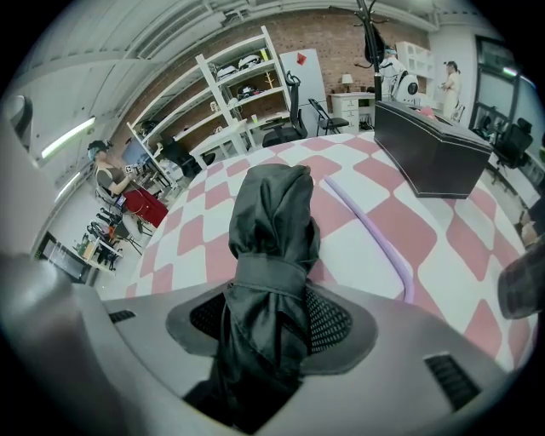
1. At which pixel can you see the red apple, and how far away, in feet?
I don't see the red apple anywhere in the frame.
